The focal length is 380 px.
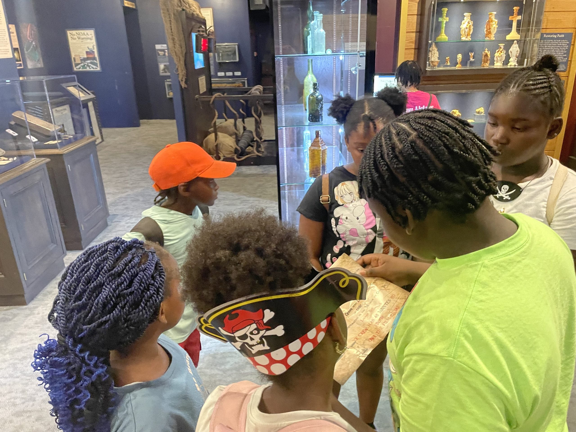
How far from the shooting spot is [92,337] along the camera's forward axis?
0.87 metres

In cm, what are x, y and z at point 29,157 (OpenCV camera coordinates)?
(-220, -50, 326)

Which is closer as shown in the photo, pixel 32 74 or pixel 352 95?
pixel 352 95

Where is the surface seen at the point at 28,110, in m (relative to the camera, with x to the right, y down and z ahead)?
(-2.48, -1.00, 3.65)

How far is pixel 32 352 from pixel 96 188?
6.94ft

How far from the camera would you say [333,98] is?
291cm

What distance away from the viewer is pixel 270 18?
2576mm

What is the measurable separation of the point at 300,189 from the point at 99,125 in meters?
6.61

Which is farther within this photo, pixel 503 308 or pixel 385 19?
pixel 385 19

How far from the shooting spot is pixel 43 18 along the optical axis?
9.34 m

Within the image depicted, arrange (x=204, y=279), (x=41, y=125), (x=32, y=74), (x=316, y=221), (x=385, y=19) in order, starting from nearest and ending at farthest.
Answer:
(x=204, y=279), (x=316, y=221), (x=41, y=125), (x=385, y=19), (x=32, y=74)

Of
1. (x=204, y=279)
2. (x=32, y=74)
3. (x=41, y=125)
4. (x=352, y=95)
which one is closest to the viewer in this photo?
(x=204, y=279)

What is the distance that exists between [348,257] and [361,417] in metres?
0.79

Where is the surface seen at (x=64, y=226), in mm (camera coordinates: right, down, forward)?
(-2212, 101, 3775)

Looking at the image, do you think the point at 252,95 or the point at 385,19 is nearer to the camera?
the point at 385,19

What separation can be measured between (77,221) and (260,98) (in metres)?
3.19

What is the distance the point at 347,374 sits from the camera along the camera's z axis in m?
1.08

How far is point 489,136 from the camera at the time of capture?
1.36m

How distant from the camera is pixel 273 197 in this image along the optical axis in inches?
204

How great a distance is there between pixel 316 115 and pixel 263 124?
636 cm

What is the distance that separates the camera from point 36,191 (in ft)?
10.4

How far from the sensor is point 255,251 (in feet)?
2.48

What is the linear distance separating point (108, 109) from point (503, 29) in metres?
9.45
